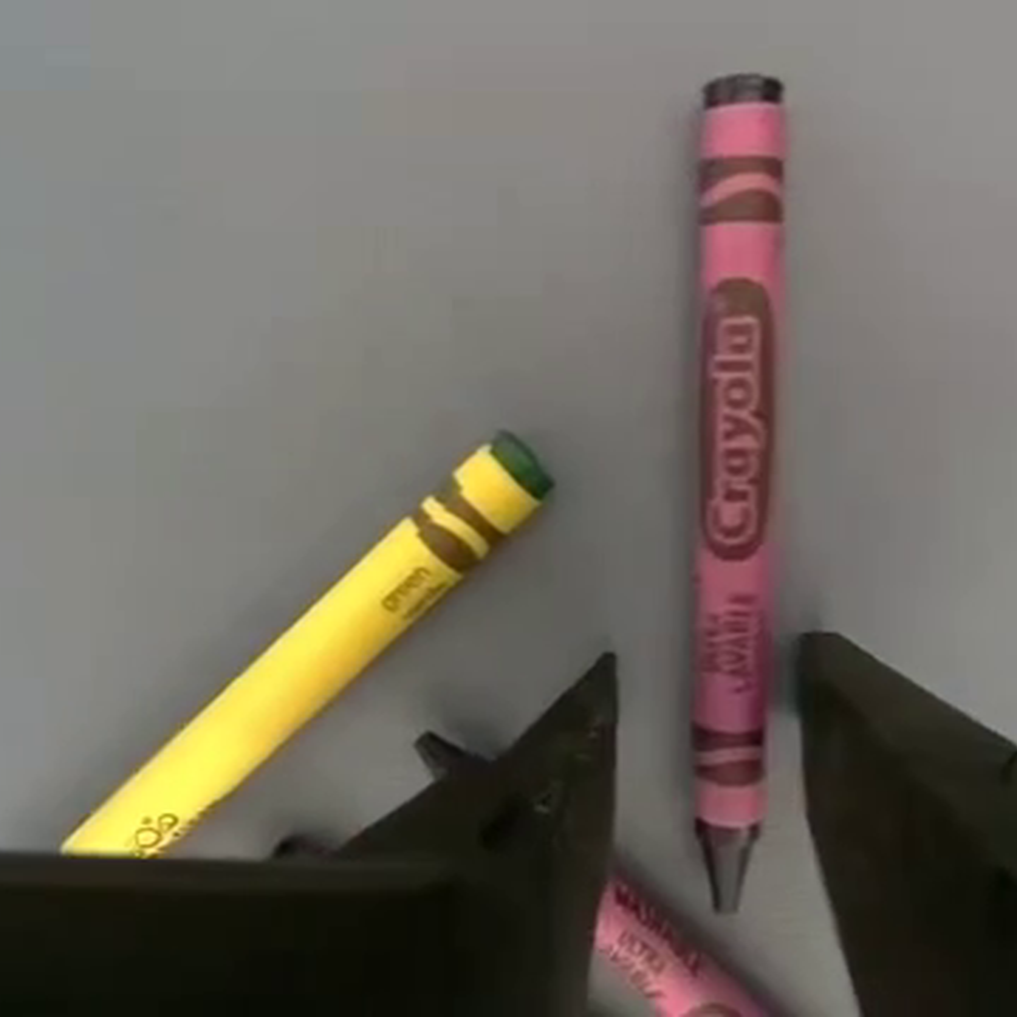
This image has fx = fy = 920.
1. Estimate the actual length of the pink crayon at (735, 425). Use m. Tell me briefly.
About 0.094 m.
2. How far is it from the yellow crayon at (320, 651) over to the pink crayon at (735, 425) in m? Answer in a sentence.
My estimate is 0.050 m.
